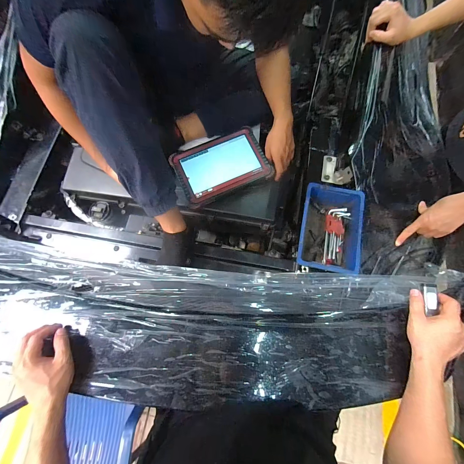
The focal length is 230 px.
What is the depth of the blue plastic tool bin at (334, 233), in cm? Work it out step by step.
Edges: (337, 187), (327, 271)
Actual span ≈ 24.3 cm
Apparent span = √((337 − 327)² + (271 − 187)²) = 85 px
Distance = focal length × actual span ÷ apparent span = 230 × 24.3 ÷ 85 = 65.8 cm
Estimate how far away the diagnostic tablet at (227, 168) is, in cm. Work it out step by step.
Edges: (179, 183), (260, 148)
Actual span ≈ 27.1 cm
Apparent span = √((260 − 179)² + (183 − 148)²) = 88 px
Distance = focal length × actual span ÷ apparent span = 230 × 27.1 ÷ 88 = 70.8 cm
